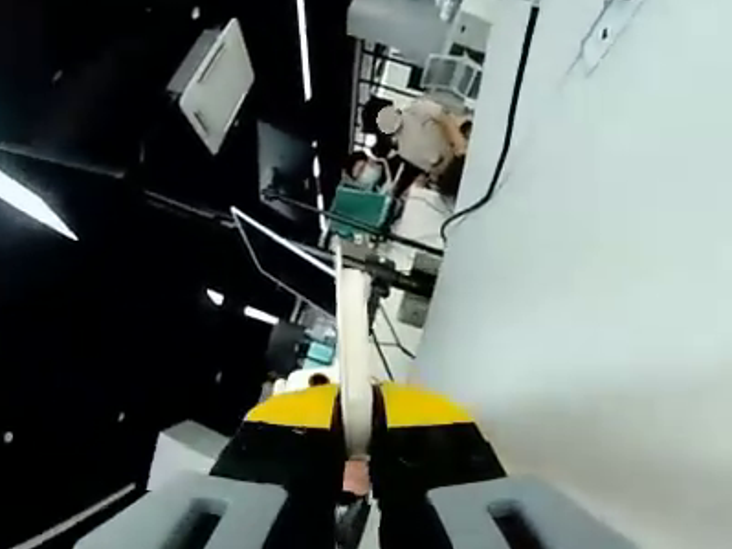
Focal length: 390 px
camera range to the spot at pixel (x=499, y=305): 0.38 meters.
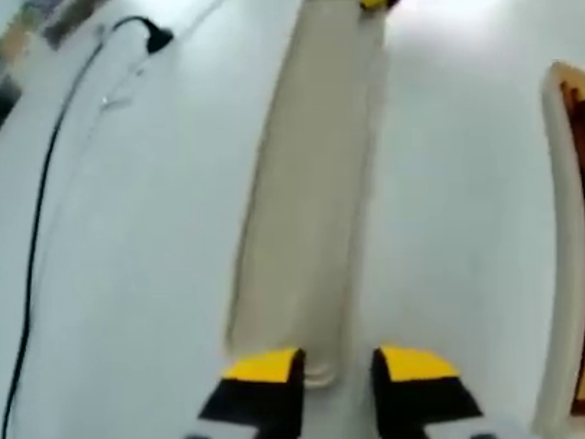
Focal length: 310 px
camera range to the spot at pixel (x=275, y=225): 0.15 meters.
